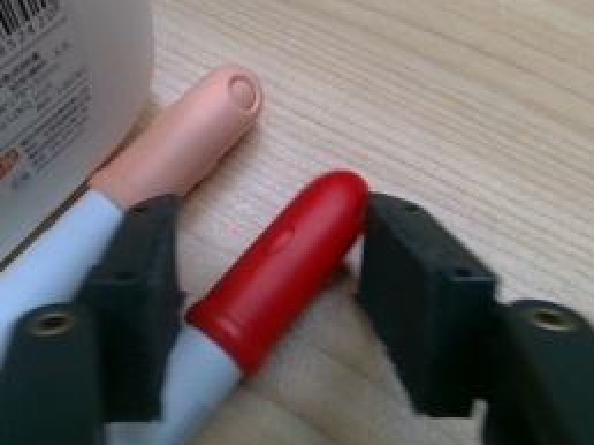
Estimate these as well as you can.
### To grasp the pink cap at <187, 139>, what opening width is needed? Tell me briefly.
For the pink cap at <187, 139>, the width is 0.016 m.

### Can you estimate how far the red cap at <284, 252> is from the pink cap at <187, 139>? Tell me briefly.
Between the pink cap at <187, 139> and the red cap at <284, 252>, the distance is 0.035 m.

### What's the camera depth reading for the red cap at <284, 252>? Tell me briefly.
The red cap at <284, 252> lies at roughly 0.087 m from the camera.

